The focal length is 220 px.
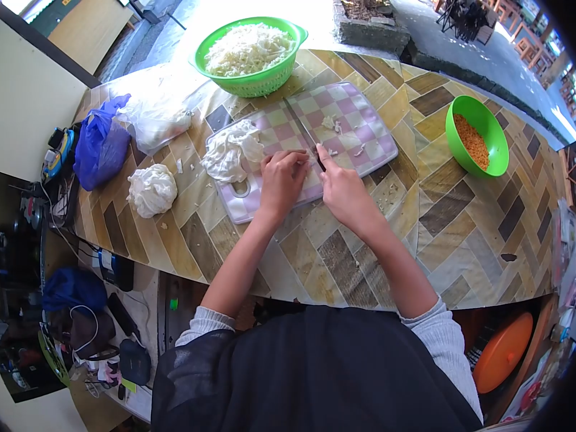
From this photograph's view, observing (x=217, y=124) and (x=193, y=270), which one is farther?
(x=217, y=124)

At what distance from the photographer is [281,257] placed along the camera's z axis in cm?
39.5

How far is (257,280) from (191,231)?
6.42 inches

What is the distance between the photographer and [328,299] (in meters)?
0.377

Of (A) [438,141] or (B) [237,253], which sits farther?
(A) [438,141]

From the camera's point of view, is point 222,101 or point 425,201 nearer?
point 425,201

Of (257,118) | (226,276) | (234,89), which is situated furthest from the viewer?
(257,118)

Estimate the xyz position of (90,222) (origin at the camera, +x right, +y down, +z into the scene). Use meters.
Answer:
(-0.560, 0.023, 0.447)

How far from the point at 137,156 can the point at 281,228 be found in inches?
16.51

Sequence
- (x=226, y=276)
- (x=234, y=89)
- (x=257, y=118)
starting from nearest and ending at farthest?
(x=226, y=276) → (x=234, y=89) → (x=257, y=118)

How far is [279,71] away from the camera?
1.155 ft

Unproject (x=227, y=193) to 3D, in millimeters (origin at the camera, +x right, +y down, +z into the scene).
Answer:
(-113, -42, 407)

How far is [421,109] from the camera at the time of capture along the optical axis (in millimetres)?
417

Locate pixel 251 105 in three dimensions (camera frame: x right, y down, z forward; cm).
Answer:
(-7.8, -24.7, 44.7)

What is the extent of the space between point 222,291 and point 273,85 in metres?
0.390

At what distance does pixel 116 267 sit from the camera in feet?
1.751

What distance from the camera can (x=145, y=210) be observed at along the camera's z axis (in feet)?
1.253

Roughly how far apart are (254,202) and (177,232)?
0.588 feet

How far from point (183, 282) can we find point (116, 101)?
0.666 m

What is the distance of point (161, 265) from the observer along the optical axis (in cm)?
41.1

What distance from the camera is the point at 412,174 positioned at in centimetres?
39.6

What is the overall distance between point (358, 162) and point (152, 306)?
732 mm

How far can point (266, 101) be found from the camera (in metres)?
0.442
